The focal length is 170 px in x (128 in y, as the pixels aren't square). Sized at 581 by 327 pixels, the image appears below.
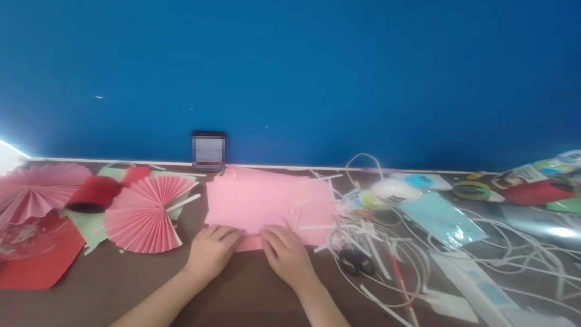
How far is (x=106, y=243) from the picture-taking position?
236 millimetres

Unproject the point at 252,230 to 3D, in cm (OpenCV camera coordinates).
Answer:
(-8.0, 18.8, 36.2)

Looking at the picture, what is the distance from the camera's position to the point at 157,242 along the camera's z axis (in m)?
0.261

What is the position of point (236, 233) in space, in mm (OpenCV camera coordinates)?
(-100, 175, 309)

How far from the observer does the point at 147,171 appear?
352mm

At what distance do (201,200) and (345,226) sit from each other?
0.341 meters

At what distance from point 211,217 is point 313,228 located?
229 millimetres

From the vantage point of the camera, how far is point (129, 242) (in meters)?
0.237

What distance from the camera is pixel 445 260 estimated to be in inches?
19.28

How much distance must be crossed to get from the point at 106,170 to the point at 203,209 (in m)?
0.291

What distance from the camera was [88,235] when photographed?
0.224 meters

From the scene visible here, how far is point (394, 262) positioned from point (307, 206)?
20.4 cm

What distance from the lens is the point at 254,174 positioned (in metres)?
0.483

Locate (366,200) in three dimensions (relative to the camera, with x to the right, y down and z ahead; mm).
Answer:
(141, 98, 420)

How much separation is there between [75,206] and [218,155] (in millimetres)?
318

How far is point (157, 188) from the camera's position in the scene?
1.048 feet

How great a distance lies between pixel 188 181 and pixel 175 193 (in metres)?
0.052

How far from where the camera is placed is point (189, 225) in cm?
32.0
